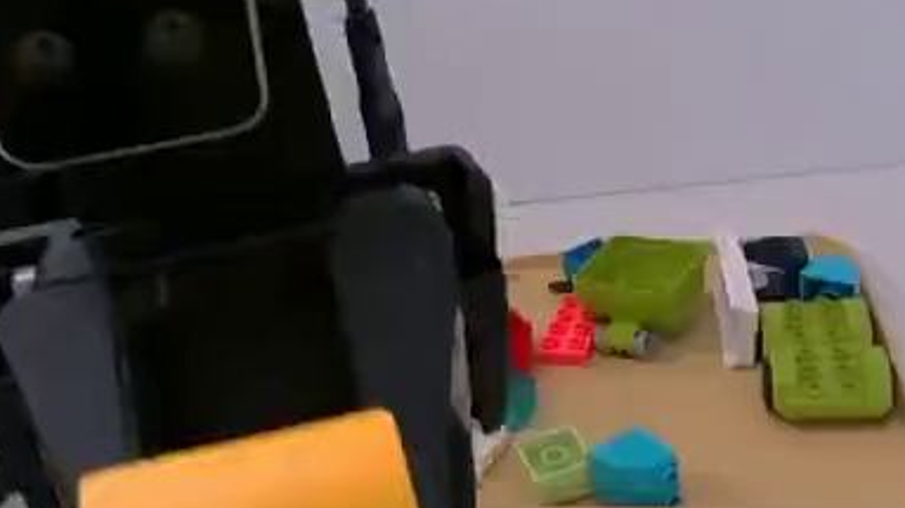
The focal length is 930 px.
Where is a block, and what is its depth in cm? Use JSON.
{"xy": [554, 466], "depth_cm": 46.3}
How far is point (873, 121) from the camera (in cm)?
69.6
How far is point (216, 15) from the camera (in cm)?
12.0
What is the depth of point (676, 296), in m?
0.551
